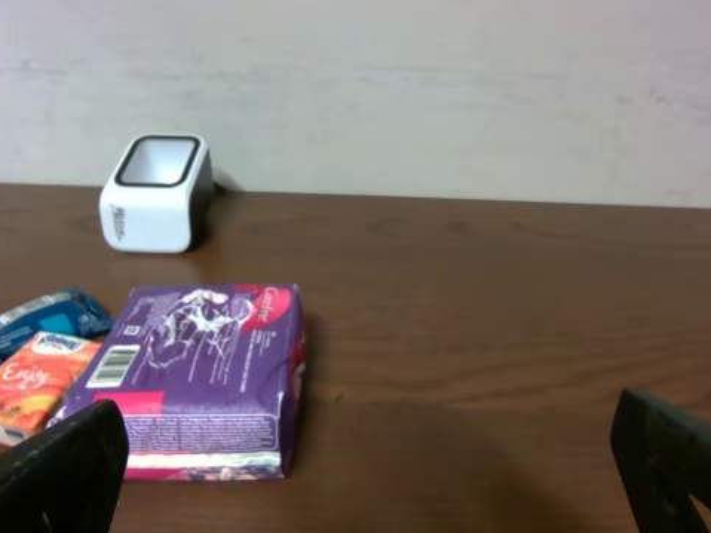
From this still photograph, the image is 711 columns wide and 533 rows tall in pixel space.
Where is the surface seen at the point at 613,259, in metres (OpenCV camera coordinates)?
(0.262, -0.008, 0.482)

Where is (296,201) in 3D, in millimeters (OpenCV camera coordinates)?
(-73, -80, 594)

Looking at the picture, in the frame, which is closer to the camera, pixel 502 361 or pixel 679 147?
pixel 502 361

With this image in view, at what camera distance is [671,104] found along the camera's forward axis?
1.743 ft

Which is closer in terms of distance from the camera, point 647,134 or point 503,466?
point 503,466

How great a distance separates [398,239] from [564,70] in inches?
10.28

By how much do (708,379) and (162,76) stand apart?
593mm

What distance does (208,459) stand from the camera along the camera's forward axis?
0.837 ft

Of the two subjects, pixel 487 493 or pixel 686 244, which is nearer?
pixel 487 493

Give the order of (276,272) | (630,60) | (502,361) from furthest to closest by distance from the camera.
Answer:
1. (630,60)
2. (276,272)
3. (502,361)

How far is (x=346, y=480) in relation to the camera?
0.883ft

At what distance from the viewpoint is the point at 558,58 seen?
51.4cm

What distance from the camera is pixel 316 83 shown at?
0.54m

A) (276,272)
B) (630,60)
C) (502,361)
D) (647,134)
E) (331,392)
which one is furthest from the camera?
(647,134)

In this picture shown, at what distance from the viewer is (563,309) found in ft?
1.34

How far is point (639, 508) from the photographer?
88mm

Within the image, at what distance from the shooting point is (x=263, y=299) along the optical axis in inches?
12.50

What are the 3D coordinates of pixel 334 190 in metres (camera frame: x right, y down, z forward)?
(-0.026, -0.095, 0.607)

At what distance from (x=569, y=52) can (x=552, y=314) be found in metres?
0.30

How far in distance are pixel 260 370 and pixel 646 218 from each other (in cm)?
51.2

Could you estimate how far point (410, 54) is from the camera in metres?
0.52

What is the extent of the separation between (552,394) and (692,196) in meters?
0.42

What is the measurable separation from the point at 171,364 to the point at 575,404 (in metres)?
0.26
